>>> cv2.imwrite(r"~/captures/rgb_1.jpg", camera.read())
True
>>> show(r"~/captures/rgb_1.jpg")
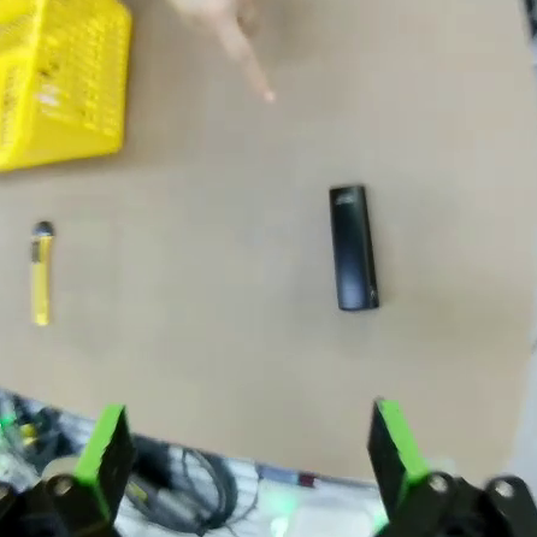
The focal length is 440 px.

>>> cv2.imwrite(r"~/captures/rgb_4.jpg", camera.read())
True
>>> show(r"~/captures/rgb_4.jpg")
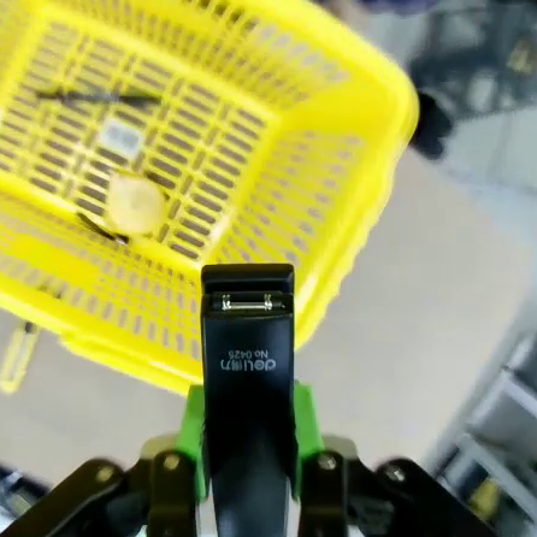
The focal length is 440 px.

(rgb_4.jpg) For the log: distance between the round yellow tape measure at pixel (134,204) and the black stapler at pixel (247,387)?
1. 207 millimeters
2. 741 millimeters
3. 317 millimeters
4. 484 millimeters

3

